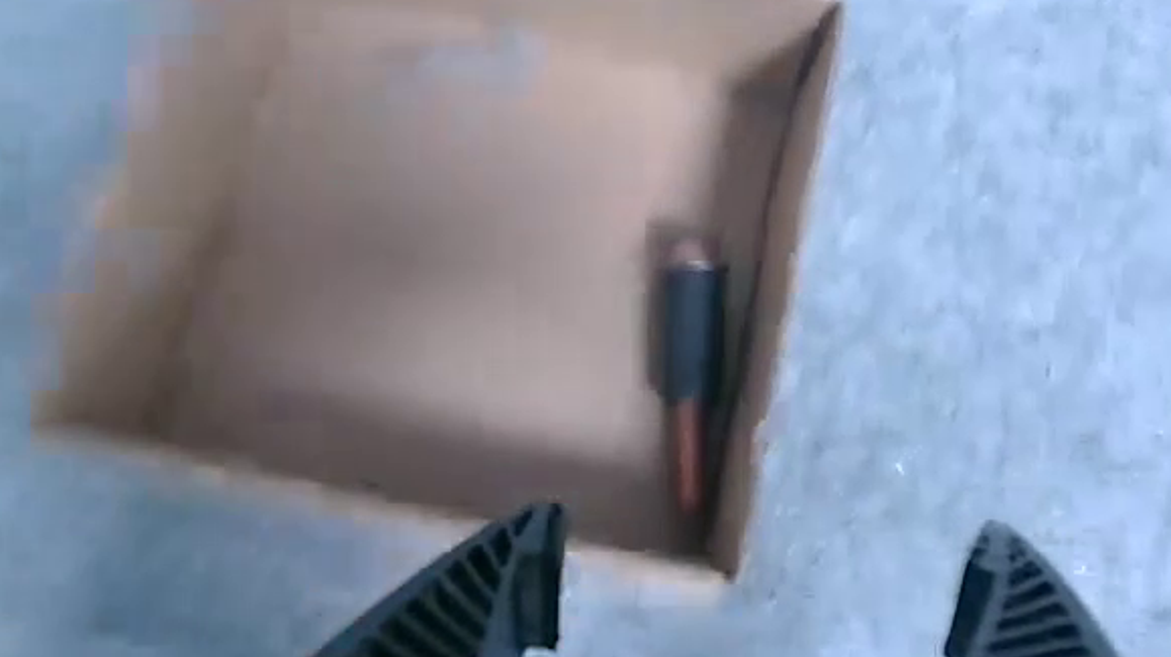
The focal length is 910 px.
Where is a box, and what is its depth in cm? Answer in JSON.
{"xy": [431, 114], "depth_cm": 25.6}
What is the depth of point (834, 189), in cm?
25.8
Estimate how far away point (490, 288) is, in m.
0.248
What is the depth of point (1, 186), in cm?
25.2
